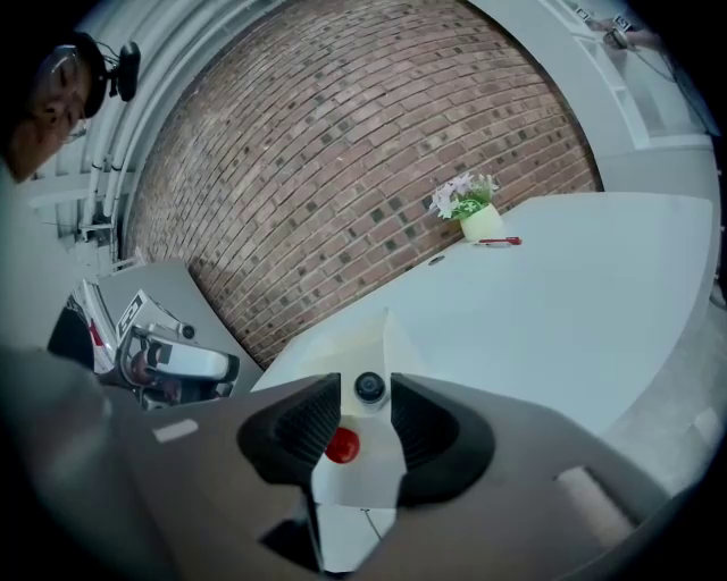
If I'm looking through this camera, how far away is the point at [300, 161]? Approximately 54.3 cm
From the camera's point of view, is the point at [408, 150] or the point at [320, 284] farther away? The point at [320, 284]
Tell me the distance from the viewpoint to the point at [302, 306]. Approximately 75.4 cm
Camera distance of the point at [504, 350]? Approximately 15.6 cm
